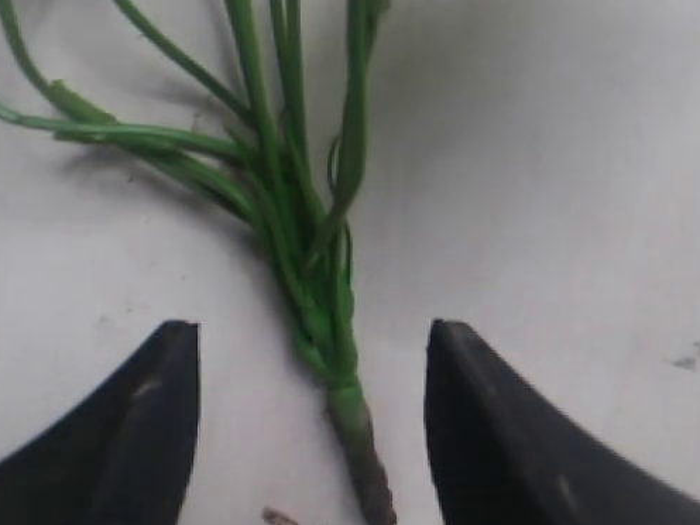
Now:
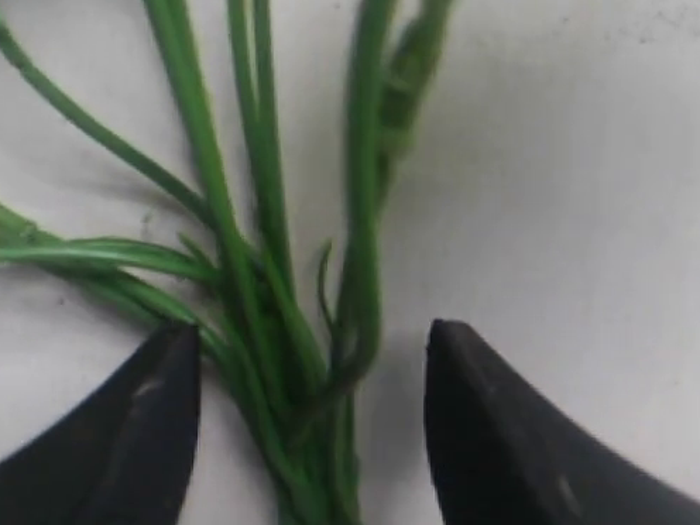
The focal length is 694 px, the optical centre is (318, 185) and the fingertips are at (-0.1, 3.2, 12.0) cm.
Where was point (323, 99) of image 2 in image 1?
[334, 24]
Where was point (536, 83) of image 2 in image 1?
[501, 7]
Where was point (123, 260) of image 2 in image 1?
[179, 139]
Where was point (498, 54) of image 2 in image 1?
out of view
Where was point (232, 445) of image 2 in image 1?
[259, 293]
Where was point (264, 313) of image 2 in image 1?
[287, 183]
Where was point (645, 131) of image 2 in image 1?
[584, 46]
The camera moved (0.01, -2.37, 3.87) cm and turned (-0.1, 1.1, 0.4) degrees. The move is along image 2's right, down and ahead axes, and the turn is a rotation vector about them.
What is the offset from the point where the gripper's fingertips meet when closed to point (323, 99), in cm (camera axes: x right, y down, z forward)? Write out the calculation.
Match in image 1: (334, 24)
Lens distortion: small
With the camera's turn undone = (334, 24) rotated by (0.1, -1.1, -0.4) degrees = (320, 23)
Shift in y = 23 − 99 = -76 px
Pixels from centre = 23 − 185 = -162 px
Depth = (focal length × move down − pixels from centre × move ahead) / shift = (694 × (-2.37) − (-162) × 3.87) / (-76) = (-1644.78 − (-626.94)) / (-76) = -1017.84 / (-76) = 13.4 cm
Right of the camera = (x − centre x) × depth / focal length = (323 − 318) × 13.4 / 694 = 0.1 cm
Down from the camera = (y − centre y) × depth / focal length = (99 − 185) × 13.4 / 694 = -1.7 cm
From the fingertips = (right, down, depth) − fingertips = (0.1, -1.7, 13.4) − (-0.1, 3.2, 12.0) = (0.2, -4.9, 1.4) cm
Between the fingers? no
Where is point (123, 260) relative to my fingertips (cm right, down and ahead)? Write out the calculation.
Match in image 1: (179, 139)
Lens distortion: small
With the camera's turn undone = (179, 139) rotated by (0.1, -1.1, -0.4) degrees = (165, 139)
Shift in y = 139 − 260 = -121 px
Pixels from centre = 139 − 185 = -46 px
Depth = (focal length × move down − pixels from centre × move ahead) / shift = (694 × (-2.37) − (-46) × 3.87) / (-121) = (-1644.78 − (-178.02)) / (-121) = -1466.76 / (-121) = 12.1 cm
Right of the camera = (x − centre x) × depth / focal length = (123 − 318) × 12.1 / 694 = -3.4 cm
Down from the camera = (y − centre y) × depth / focal length = (260 − 185) × 12.1 / 694 = 1.3 cm
From the fingertips = (right, down, depth) − fingertips = (-3.4, 1.3, 12.1) − (-0.1, 3.2, 12.0) = (-3.3, -1.9, 0.1) cm
Between the fingers? maybe
